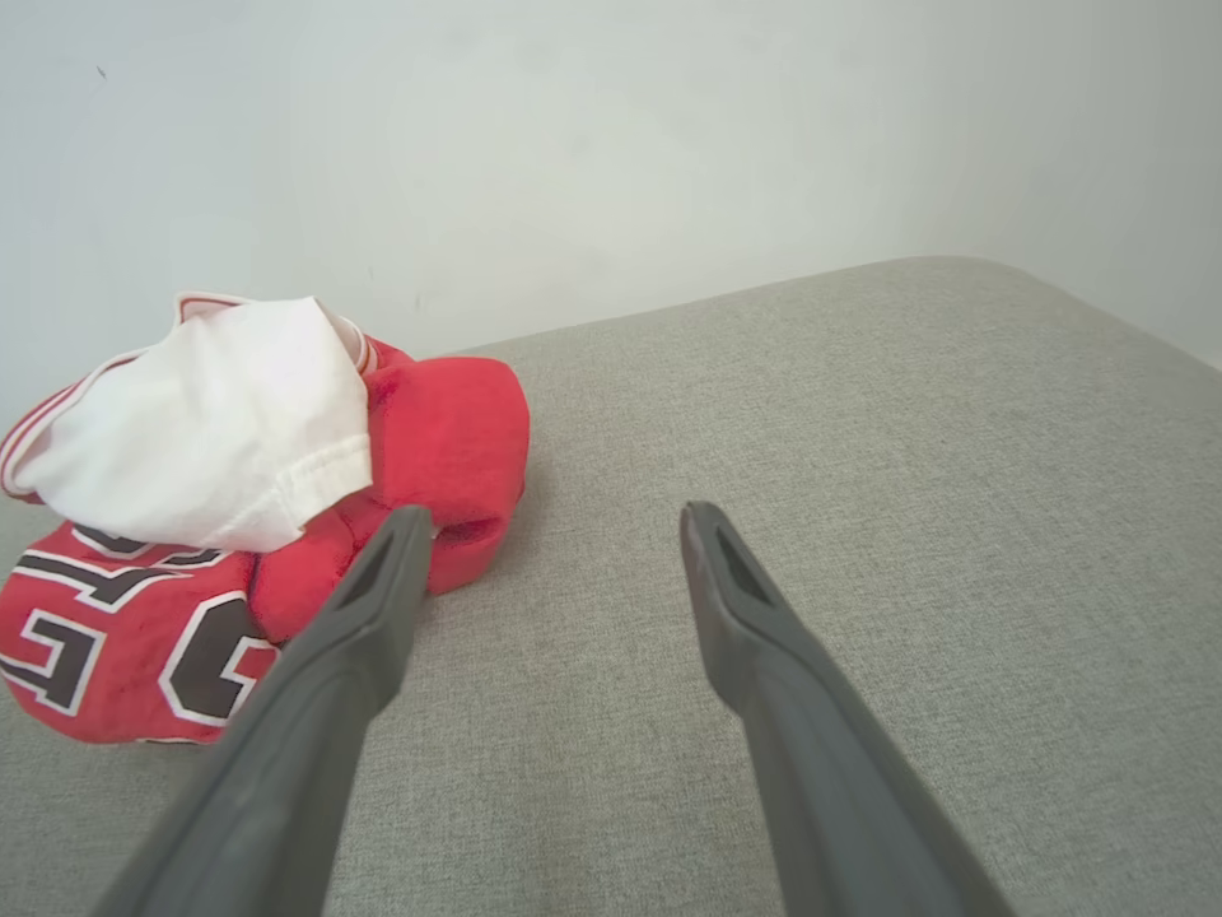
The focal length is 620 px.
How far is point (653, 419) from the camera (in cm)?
33.5
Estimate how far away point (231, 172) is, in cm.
54.7
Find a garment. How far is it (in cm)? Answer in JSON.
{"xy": [246, 510], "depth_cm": 20.3}
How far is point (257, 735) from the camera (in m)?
0.07
